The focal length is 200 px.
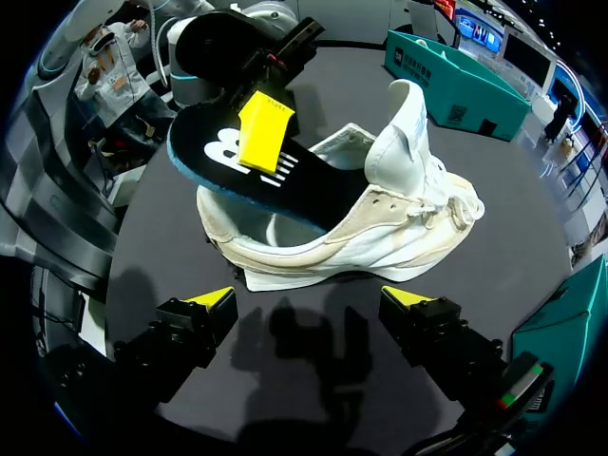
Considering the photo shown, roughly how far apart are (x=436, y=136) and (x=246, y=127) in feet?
1.199

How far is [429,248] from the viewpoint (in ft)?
0.512

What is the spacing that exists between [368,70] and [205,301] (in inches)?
25.94

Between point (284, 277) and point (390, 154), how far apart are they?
5.39 inches

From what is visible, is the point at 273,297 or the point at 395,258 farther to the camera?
the point at 273,297

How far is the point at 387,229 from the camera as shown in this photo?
0.125 metres

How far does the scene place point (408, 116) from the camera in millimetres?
78

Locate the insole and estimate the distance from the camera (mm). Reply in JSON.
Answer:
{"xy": [294, 185], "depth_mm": 113}

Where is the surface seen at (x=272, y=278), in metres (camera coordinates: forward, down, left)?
(0.181, 0.055, 0.032)

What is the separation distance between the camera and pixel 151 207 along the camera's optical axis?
26.6cm

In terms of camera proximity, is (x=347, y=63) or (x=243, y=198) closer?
(x=243, y=198)

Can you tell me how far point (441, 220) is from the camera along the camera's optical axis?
15.2 cm

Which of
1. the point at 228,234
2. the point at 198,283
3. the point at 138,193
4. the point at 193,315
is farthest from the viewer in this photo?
the point at 138,193

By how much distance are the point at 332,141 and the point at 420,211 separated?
8.2 centimetres

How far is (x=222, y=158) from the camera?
0.284 ft

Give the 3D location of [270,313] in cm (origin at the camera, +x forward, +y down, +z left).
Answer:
(18.6, 9.6, 3.6)

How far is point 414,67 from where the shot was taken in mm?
327

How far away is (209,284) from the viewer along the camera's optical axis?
0.668 ft
